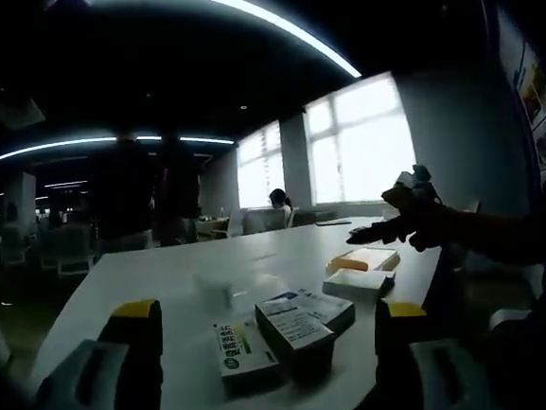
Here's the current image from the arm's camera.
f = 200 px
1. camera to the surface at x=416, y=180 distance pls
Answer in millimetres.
around 287 mm
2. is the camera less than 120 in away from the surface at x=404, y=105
yes
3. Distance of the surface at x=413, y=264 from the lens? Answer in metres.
around 0.45 m
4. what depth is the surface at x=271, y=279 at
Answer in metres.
around 0.51 m
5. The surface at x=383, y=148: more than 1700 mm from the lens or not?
yes
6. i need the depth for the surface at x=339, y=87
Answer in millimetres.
around 2738 mm
